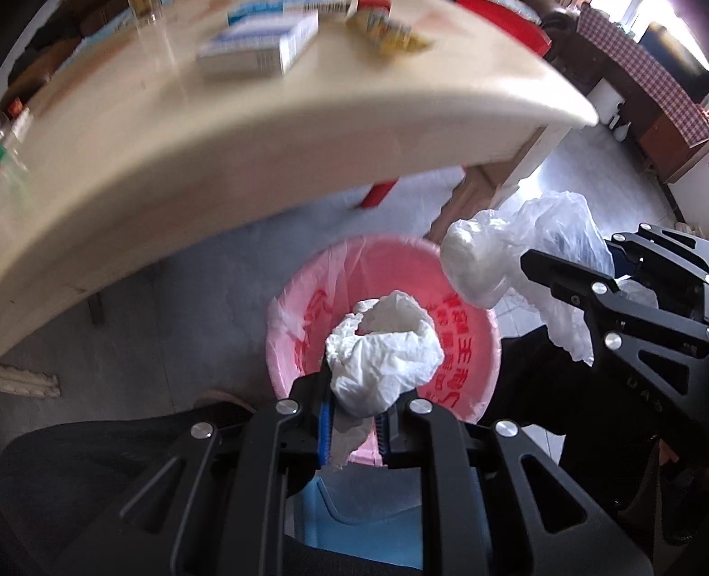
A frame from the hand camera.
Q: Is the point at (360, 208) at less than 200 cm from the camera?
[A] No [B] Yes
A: [B]
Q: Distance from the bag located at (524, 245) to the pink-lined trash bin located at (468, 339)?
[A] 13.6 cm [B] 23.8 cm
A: [B]
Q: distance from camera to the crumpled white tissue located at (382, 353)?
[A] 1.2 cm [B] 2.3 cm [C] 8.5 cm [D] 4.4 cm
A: [C]
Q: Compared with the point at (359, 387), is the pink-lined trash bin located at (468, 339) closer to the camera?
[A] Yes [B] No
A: [B]
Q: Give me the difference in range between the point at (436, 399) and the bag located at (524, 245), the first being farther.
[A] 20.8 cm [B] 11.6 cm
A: [A]
